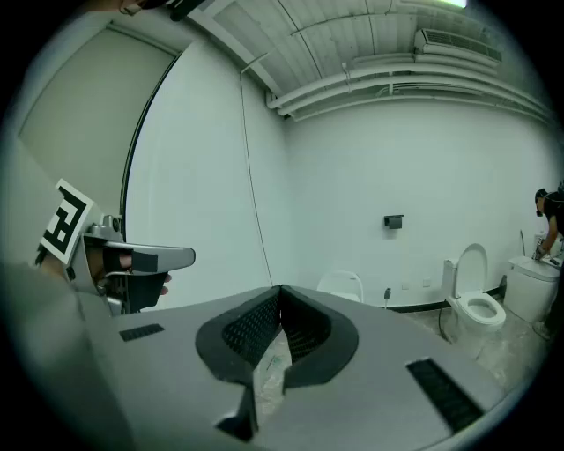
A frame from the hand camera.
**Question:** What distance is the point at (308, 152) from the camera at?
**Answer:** ~1.54 meters.

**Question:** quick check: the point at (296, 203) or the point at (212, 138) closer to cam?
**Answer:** The point at (212, 138).

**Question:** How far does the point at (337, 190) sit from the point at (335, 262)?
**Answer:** ~0.81 meters.

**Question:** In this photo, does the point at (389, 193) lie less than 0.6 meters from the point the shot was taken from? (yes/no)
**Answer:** No.

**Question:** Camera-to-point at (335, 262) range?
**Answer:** ~1.42 meters.

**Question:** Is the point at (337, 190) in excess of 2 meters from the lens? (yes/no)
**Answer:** No.

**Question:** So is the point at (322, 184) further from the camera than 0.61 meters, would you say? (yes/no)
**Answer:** Yes.

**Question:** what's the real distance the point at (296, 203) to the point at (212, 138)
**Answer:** ~1.16 meters.

